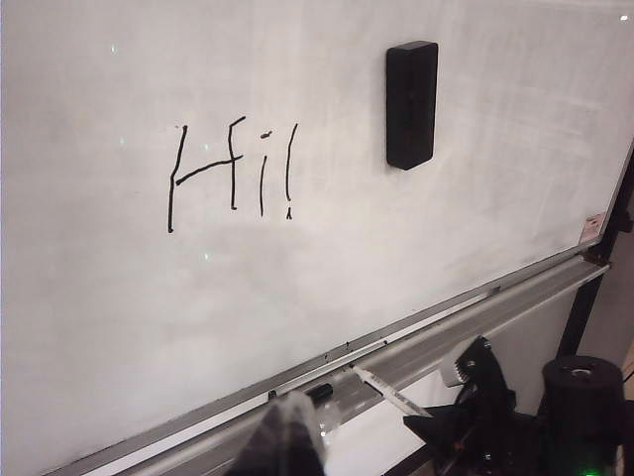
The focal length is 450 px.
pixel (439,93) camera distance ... 51.4 centimeters
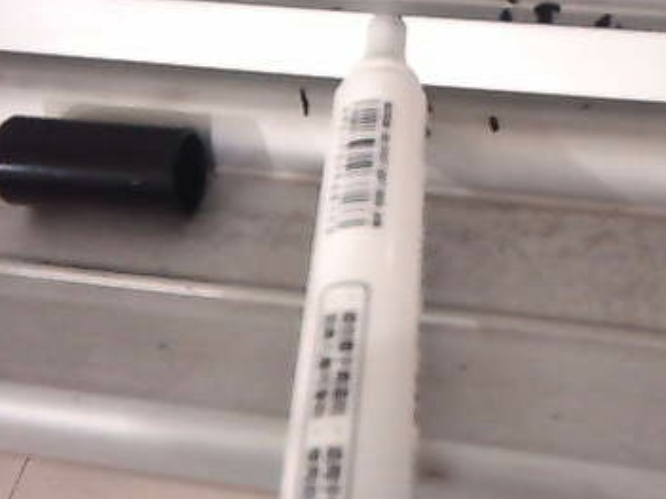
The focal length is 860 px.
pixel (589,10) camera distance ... 12.5 centimeters
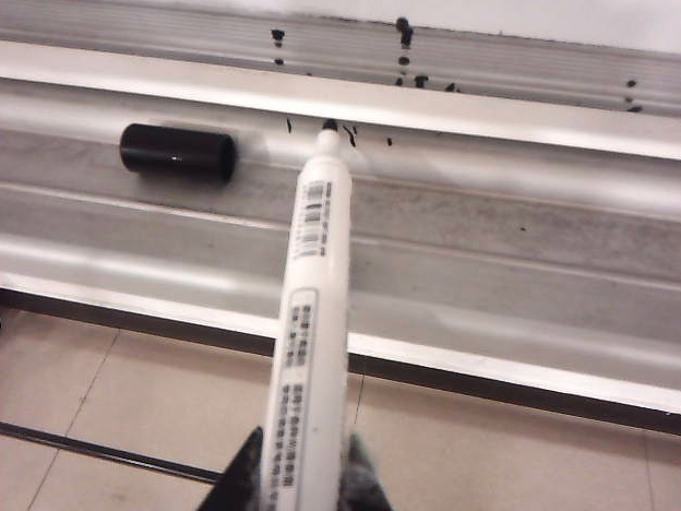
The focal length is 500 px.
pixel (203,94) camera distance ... 16.5 centimeters
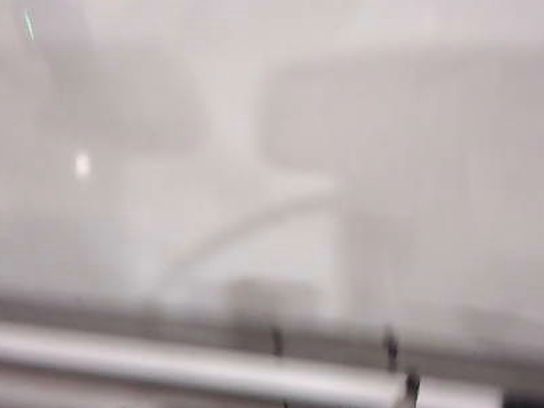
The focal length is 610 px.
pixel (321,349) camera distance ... 19.9 centimeters
